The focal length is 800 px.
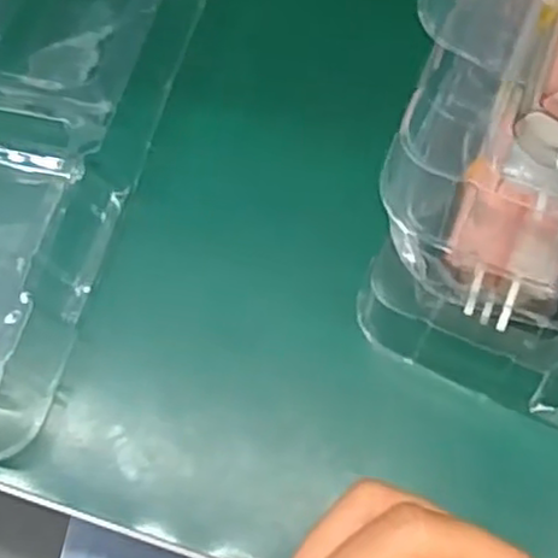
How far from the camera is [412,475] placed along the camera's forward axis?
245mm

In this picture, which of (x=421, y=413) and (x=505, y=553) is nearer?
(x=505, y=553)

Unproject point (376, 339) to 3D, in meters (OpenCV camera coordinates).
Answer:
(0.031, 0.018, 0.254)

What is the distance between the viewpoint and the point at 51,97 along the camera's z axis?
284mm

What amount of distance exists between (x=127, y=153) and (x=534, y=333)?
0.483 feet

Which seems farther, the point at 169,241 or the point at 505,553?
the point at 169,241

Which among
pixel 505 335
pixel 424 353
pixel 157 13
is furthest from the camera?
pixel 157 13

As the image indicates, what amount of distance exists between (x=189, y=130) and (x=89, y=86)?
0.040 m

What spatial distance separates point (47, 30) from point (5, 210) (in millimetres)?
74

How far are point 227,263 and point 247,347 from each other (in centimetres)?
2.9

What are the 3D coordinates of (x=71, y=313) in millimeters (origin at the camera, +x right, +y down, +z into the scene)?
(-64, 10, 259)

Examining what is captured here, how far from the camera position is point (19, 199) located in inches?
10.91

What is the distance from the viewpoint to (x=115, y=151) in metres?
0.278

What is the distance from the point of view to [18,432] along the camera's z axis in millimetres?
249

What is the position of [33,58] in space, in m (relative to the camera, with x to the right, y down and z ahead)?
(-0.091, -0.082, 0.293)

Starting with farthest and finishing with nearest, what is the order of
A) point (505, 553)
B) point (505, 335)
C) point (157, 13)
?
1. point (157, 13)
2. point (505, 335)
3. point (505, 553)

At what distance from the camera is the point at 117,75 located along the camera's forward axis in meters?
0.288

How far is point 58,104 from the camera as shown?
0.284 m

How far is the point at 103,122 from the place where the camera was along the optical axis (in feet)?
0.923

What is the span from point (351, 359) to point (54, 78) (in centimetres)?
14.6

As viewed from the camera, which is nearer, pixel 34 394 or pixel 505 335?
pixel 505 335

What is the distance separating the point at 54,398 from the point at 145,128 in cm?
9.5

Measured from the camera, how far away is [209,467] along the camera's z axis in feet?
0.802
